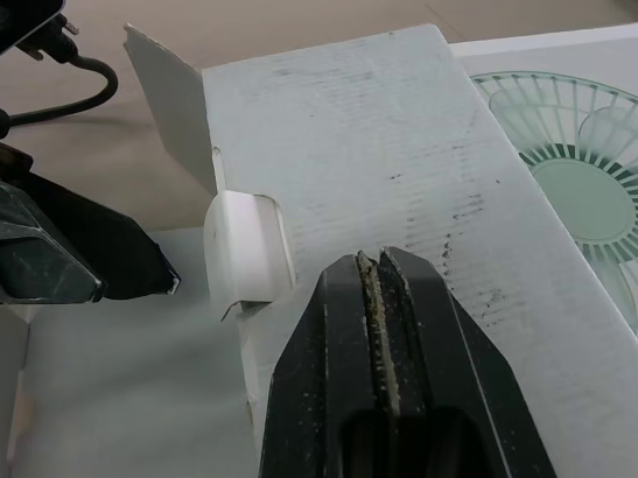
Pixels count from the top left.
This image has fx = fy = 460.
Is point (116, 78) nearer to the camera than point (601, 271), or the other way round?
Should be point (601, 271).
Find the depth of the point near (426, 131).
I'd say 12.6 cm.
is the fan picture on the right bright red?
no, it's pale green
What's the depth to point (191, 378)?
Looks like 18.0 cm.
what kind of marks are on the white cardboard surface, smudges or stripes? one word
smudges
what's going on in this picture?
a dark gripper is held over a white cardboard box with a folded tab, with a printed green fan at the right and a black cable at the upper left.
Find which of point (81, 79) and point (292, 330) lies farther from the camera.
Point (81, 79) is further away.
